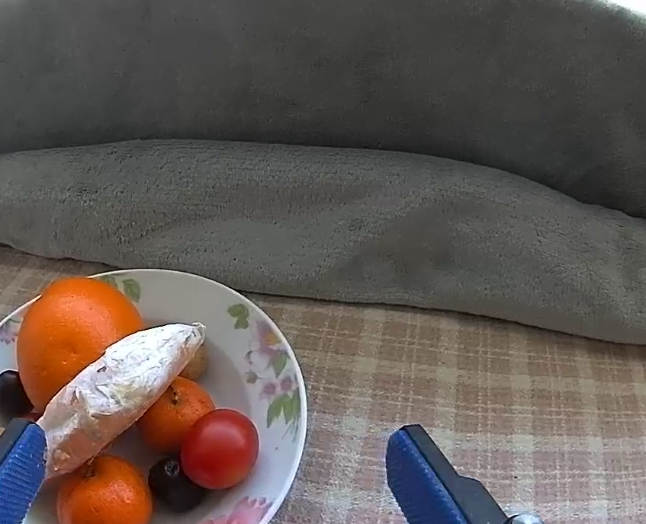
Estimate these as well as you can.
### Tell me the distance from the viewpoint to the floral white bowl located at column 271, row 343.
22.3 cm

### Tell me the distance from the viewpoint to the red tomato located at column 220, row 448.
16.7 cm

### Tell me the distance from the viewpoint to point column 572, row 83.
23.4 cm

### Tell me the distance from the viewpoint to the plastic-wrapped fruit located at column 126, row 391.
15.4 cm

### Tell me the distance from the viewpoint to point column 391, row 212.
26.7 cm

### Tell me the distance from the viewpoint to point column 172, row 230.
28.1 cm

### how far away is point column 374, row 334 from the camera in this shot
27.3 cm

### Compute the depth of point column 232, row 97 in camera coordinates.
26.8 cm

